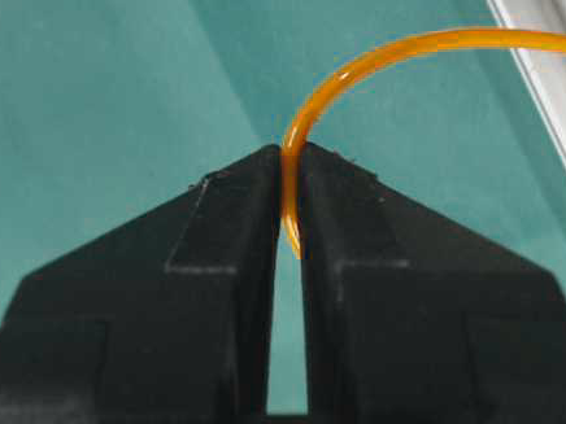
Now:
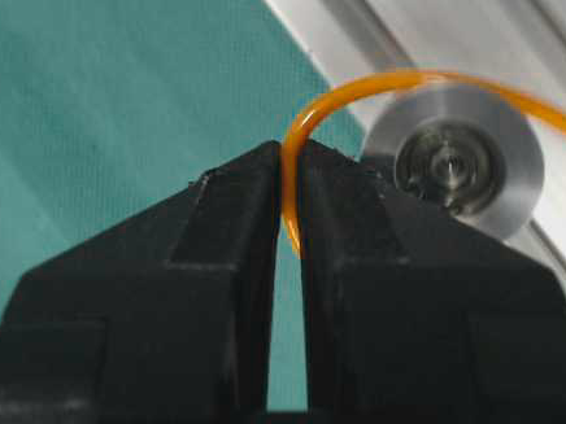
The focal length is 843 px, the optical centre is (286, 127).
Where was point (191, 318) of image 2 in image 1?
on the gripper
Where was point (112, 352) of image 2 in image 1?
on the gripper
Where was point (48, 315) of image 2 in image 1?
on the gripper
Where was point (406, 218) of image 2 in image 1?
on the gripper
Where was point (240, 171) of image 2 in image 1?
on the gripper
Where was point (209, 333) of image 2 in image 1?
on the gripper
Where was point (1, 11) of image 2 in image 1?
out of view
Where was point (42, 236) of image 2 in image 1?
out of view
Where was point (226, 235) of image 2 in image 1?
on the gripper
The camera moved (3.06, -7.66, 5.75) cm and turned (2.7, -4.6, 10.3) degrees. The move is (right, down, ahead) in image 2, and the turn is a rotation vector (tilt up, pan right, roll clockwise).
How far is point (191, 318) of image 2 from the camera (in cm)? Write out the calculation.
In image 1: it moves with the camera, so can't triangulate
Estimated depth ≈ 7.5 cm
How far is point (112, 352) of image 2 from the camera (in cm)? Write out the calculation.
In image 1: it moves with the camera, so can't triangulate
Estimated depth ≈ 7.1 cm
